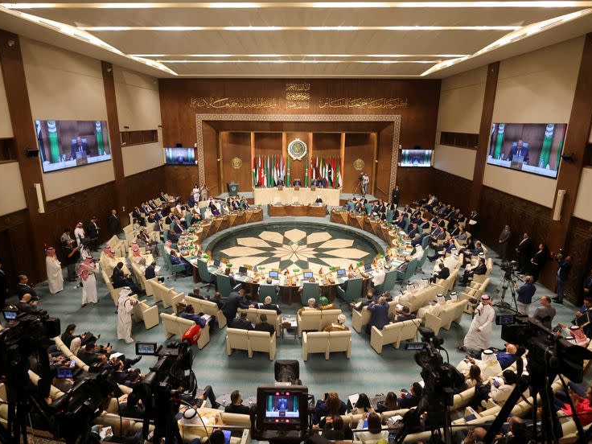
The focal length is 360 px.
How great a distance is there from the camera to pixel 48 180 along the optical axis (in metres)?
11.2

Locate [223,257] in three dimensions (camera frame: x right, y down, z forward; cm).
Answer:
(-267, 131, 1334)

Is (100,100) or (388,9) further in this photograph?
(100,100)

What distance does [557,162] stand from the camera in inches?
404

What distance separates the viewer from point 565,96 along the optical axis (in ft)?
32.7

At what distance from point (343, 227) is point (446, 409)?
43.3ft

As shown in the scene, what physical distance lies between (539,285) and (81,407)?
12045mm

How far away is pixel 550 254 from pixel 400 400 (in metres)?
7.87

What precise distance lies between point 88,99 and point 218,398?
1199cm

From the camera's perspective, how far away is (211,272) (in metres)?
10.2

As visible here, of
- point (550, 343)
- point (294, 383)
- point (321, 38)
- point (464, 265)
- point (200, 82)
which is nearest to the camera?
point (550, 343)

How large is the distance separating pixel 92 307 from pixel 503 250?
12949mm

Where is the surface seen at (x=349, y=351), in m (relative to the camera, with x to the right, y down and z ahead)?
(1.10, 2.66, 7.41)

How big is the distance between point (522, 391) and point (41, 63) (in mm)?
13560

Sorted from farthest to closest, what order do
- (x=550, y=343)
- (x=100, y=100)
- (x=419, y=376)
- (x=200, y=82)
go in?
(x=200, y=82) > (x=100, y=100) > (x=419, y=376) > (x=550, y=343)

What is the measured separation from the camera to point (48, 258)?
32.2 feet

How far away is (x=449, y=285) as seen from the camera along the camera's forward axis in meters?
10.0

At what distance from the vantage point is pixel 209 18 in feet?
26.0

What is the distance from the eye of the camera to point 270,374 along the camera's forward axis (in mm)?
6948

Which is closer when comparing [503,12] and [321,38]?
[503,12]

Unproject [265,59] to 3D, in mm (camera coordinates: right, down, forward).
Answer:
(-1082, -5878, 13083)

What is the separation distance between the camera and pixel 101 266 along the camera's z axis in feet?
33.2

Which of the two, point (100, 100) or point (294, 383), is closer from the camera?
point (294, 383)
